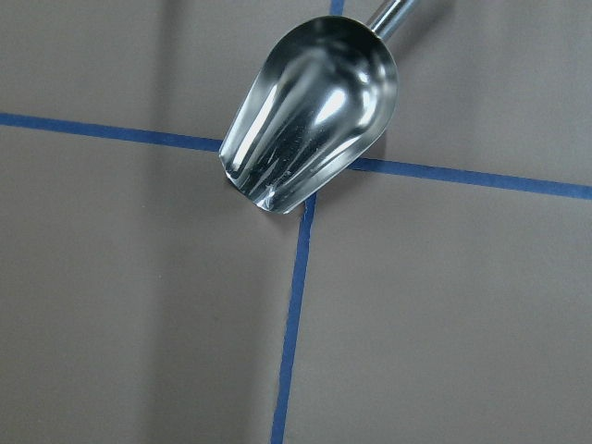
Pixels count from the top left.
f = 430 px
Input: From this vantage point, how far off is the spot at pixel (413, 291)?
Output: 336 mm
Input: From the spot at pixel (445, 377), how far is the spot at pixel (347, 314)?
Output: 91 mm
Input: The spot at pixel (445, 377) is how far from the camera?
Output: 336 mm
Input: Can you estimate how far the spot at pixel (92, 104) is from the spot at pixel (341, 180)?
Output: 213 mm
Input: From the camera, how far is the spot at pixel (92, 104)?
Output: 350 mm
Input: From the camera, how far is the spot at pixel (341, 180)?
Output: 337 mm
